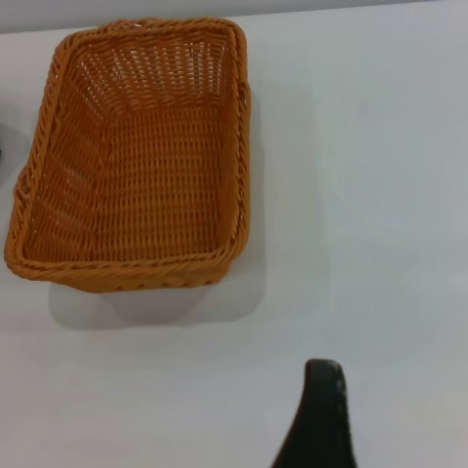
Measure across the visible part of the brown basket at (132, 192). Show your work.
Physical size ~ 19.6 cm
Opposite edges: (29, 155), (248, 155)
Size in pixels = 248 - 29 = 219 px
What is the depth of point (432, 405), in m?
0.471
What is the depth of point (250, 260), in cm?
55.7
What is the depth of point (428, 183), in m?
0.589
